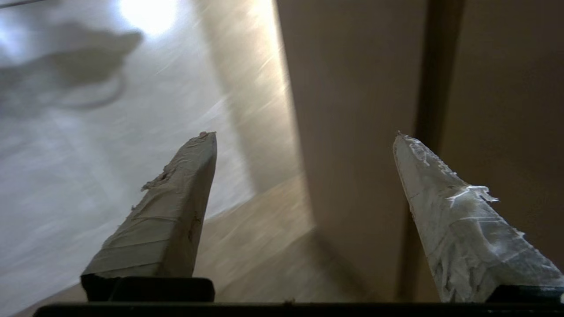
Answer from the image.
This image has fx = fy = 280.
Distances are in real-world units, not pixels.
Input: need distance point (222,134) to point (432,43)
Output: 21.0 inches
Input: Say the depth of point (432,43).
Output: 8.4 inches
Input: Not the pixel distance, the real one: how far is point (271,51) from point (362,45)?
Output: 16.0 inches
Input: Depth estimate for point (362,45), please.
Output: 10.7 inches
Input: In terms of distance from the camera, does point (163,160) exceed point (376,51)? Return a boolean.
Output: true
Input: From this vantage point, how far off is point (271,51)?
Output: 25.3 inches
